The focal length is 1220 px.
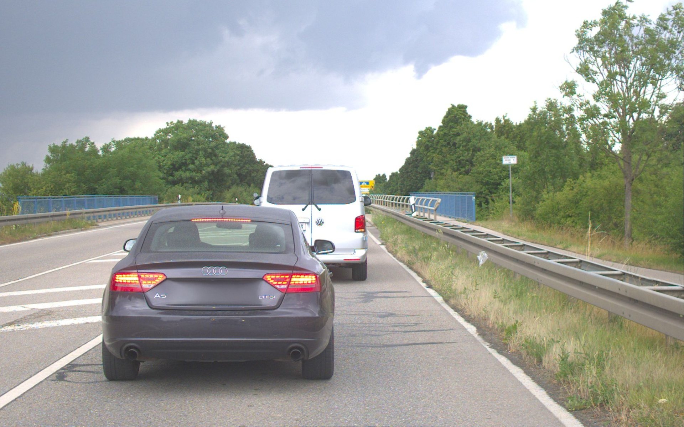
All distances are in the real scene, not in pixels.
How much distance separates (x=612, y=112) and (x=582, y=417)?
22.9 meters

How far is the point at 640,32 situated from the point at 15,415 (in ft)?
78.7

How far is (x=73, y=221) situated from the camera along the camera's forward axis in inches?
1858

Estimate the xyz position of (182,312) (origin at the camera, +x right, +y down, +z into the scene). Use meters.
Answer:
(-1.15, 0.74, 8.88)

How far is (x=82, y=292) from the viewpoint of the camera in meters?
18.5

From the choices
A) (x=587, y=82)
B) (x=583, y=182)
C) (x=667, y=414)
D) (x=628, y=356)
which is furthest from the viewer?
(x=583, y=182)

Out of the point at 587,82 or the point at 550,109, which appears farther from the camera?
the point at 550,109

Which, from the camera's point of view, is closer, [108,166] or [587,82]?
[587,82]

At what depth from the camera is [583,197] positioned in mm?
38147

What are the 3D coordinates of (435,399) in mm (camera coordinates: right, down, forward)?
(706, 1400, 9038)

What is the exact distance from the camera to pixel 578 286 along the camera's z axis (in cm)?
1249

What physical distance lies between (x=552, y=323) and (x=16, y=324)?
617cm

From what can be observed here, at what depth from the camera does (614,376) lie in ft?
29.1

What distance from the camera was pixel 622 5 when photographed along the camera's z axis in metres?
31.7

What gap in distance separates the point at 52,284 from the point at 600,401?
13303 mm

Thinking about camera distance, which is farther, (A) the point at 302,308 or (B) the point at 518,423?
(A) the point at 302,308

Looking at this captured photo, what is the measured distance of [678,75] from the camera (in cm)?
3010

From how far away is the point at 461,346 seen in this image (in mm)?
12253

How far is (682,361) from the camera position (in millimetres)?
9235

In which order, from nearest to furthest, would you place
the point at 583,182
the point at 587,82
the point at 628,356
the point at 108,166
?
the point at 628,356 < the point at 587,82 < the point at 583,182 < the point at 108,166

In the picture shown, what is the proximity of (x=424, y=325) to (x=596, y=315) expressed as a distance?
208 cm

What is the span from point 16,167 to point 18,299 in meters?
62.4

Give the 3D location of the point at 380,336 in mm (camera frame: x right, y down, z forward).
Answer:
(439, 1357, 13085)
